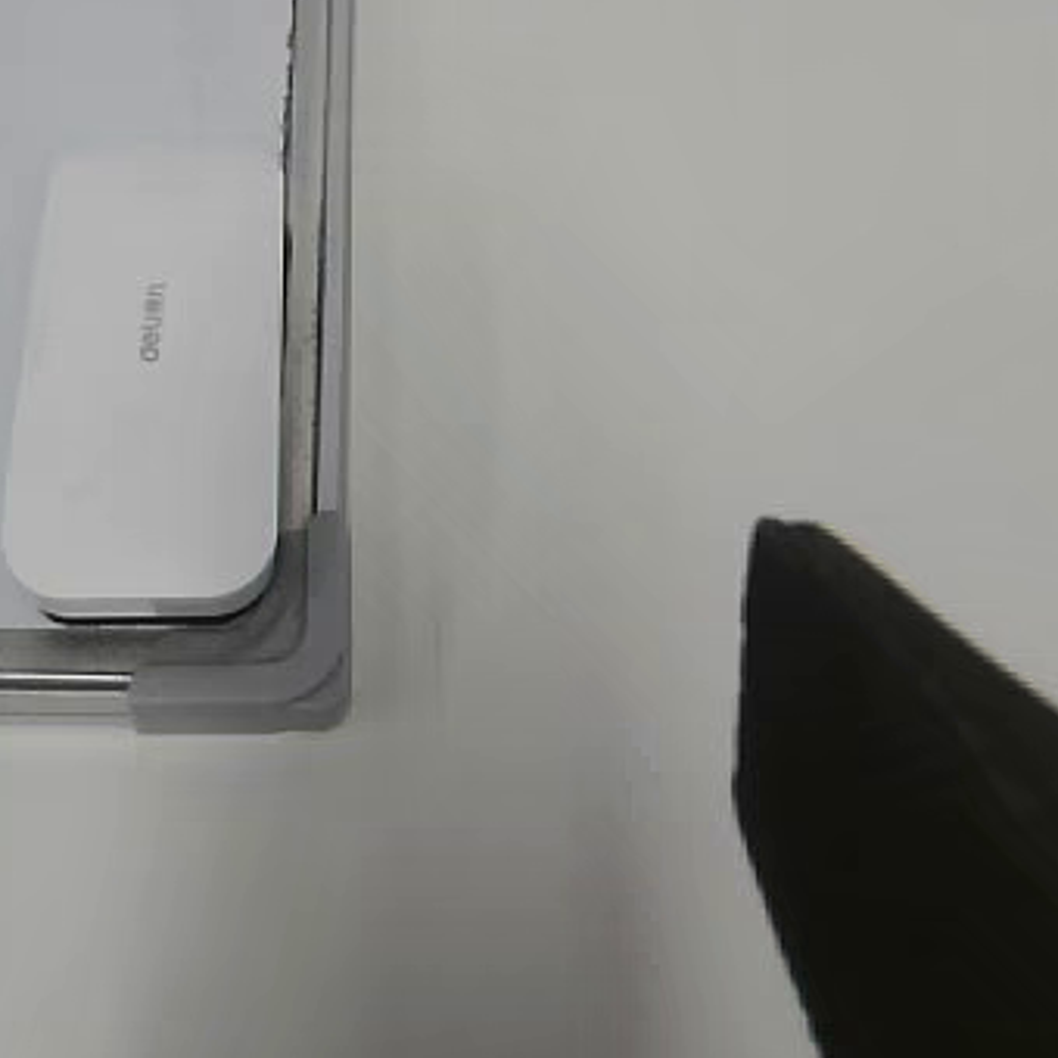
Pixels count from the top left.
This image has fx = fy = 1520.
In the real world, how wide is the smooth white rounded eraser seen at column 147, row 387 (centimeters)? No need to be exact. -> 7cm
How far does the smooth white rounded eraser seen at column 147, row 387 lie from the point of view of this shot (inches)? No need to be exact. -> 15in
